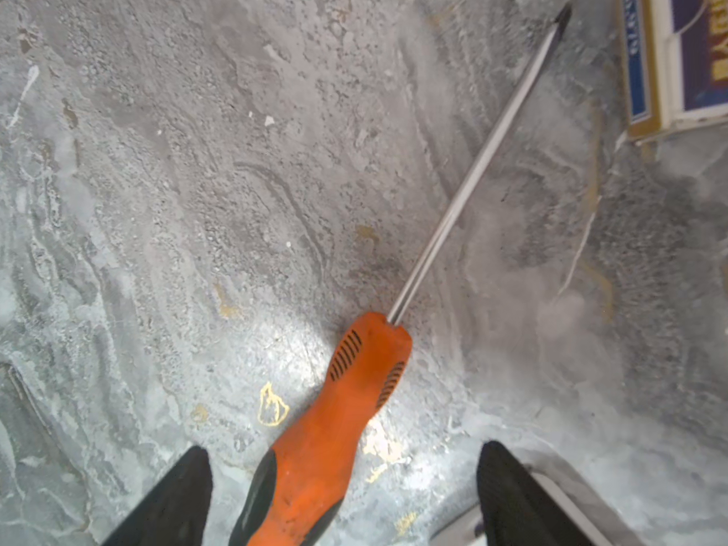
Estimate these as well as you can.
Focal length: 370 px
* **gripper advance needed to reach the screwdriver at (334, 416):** 2.2 cm
